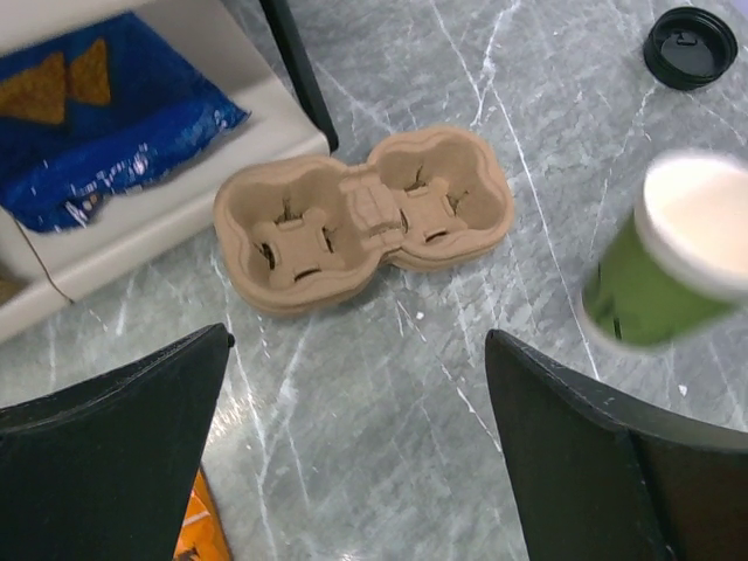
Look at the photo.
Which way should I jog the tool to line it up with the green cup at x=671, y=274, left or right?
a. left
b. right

b

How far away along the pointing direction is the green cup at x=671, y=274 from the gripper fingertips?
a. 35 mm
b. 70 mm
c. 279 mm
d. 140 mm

b

